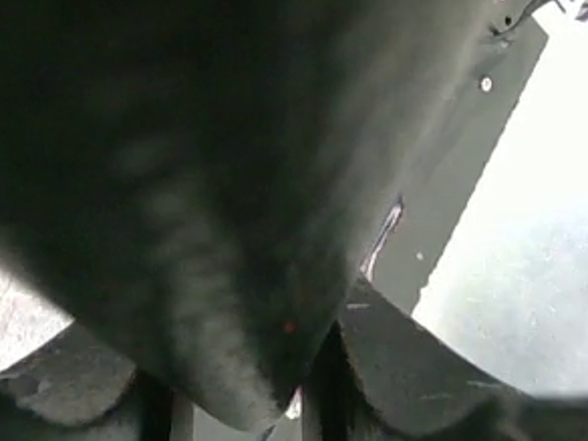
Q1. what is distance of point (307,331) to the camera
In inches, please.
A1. 3.4 in.

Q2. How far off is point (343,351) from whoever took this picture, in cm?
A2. 8.7 cm.

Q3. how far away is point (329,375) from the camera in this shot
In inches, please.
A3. 3.1 in.

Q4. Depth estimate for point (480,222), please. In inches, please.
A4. 19.6 in.

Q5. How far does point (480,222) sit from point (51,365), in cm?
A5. 43.9 cm.

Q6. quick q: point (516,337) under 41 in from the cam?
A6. Yes.

